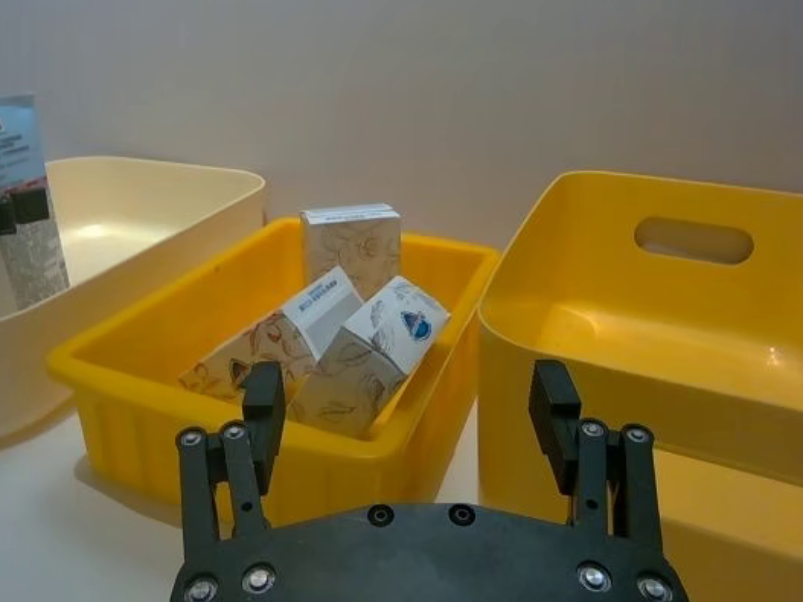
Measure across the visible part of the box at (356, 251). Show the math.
Actual span ≈ 6.3 cm
Edge pixels: (303, 255), (399, 249)
Apparent span = √((399 − 303)² + (255 − 249)²) = 96 px
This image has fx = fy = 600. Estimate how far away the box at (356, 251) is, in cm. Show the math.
Distance from the camera = focal length × actual span / apparent span = 600 × 6.3 / 96 = 39.4 cm
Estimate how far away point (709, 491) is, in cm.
31.2
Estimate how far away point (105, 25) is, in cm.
58.1
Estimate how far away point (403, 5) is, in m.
0.467
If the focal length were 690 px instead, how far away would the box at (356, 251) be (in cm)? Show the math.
Distance from the camera = focal length × actual span / apparent span = 690 × 6.3 / 96 = 45.3 cm
